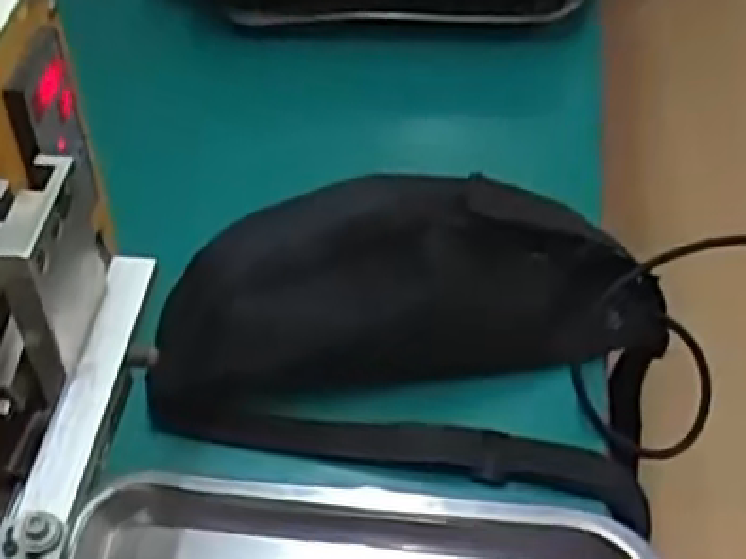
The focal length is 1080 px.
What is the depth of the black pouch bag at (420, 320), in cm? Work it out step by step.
Endpoints: (172, 287), (642, 389)
Real size: about 26.7 cm
Apparent size = sqrt((642 - 172)^2 + (389 - 287)^2) = 481 px
Depth = focal length * real size / apparent size = 1080 * 26.7 / 481 = 60.0 cm
